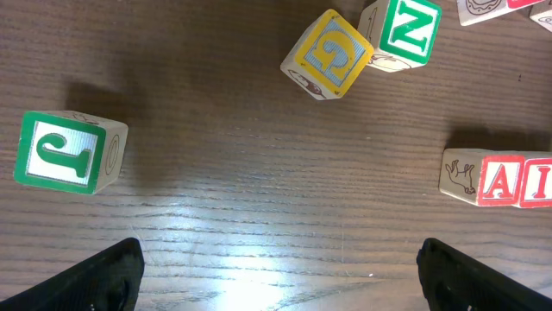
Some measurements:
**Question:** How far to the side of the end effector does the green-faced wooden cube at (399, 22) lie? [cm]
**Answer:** The left/right displacement of the green-faced wooden cube at (399, 22) relative to the tool tip is 6.0 cm right.

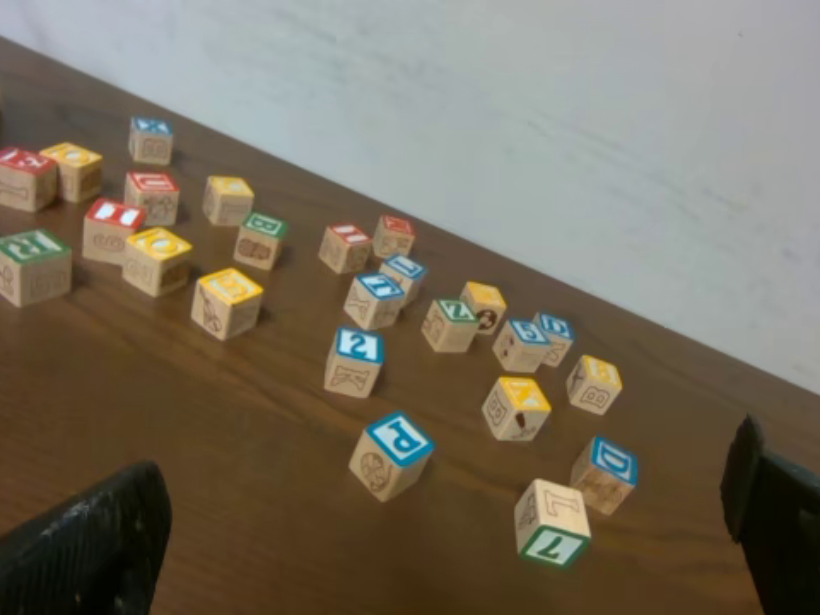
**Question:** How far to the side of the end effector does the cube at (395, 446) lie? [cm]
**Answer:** The left/right displacement of the cube at (395, 446) relative to the tool tip is 2.5 cm left.

